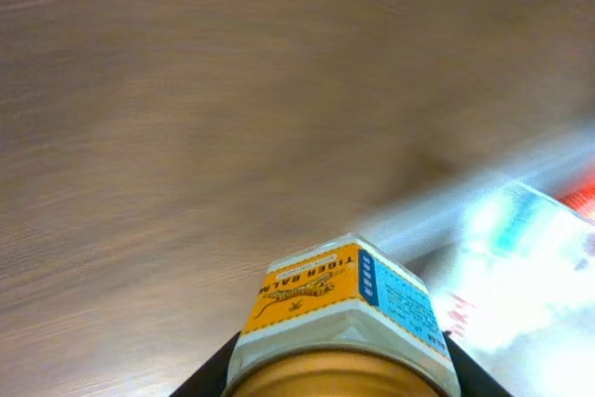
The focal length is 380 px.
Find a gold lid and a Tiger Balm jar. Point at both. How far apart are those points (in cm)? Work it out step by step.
Gold lid: pixel (326, 384), depth ≈ 6.2 cm
Tiger Balm jar: pixel (339, 357), depth ≈ 6.6 cm
Offset in the image plane ≈ 0.4 cm
Depth offset = 6.6 − 6.2 = 0.4 cm
Total distance = √(offset in the image plane² + depth offset²) = √(0.4² + 0.4²) = 0.6 cm
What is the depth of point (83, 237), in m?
0.236
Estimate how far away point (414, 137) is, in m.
0.242
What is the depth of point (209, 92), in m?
0.230
